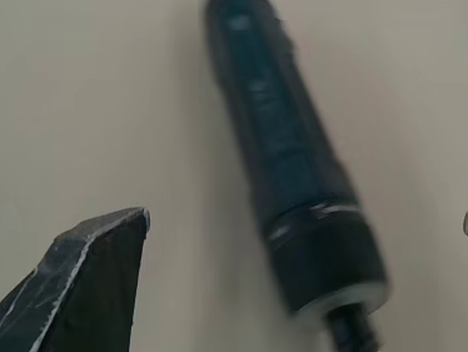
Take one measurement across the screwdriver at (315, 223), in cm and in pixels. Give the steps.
True span: about 3.3 cm
Opposite edges: (263, 243), (360, 206)
Span in the image = sqrt((360 - 263)^2 + (243 - 206)^2) = 104 px
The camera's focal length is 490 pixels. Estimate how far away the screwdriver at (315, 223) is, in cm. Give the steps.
Depth = focal length * true span / span in the image = 490 * 3.3 / 104 = 15.5 cm
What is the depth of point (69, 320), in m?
0.065
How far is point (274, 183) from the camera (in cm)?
16.4
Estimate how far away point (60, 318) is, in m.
0.063
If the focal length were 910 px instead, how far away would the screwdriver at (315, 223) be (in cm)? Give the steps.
Depth = focal length * true span / span in the image = 910 * 3.3 / 104 = 28.9 cm
